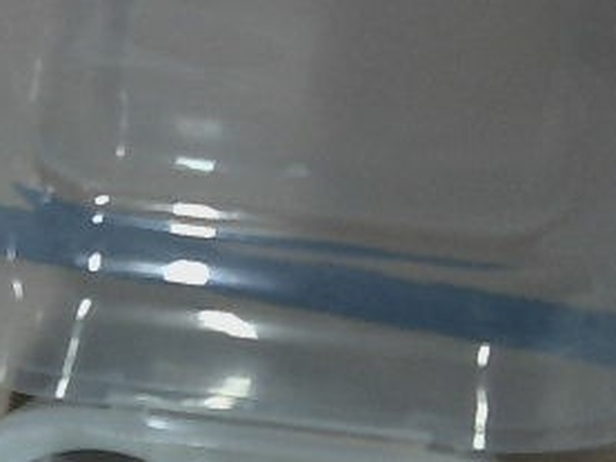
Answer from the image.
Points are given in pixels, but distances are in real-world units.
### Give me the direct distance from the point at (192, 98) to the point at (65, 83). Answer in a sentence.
It comes to 0.9 inches.

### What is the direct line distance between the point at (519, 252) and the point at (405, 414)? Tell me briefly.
About 1.4 inches, straight-line.

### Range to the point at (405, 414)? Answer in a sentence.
It's 7.2 inches away.

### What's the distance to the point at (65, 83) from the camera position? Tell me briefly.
Roughly 7.0 inches from the viewpoint.

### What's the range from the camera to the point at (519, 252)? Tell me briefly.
Looks like 7.2 inches.

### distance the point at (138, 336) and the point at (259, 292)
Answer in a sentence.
The distance is about 0.9 inches.

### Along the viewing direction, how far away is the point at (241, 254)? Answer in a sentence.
I'd say 7.1 inches.

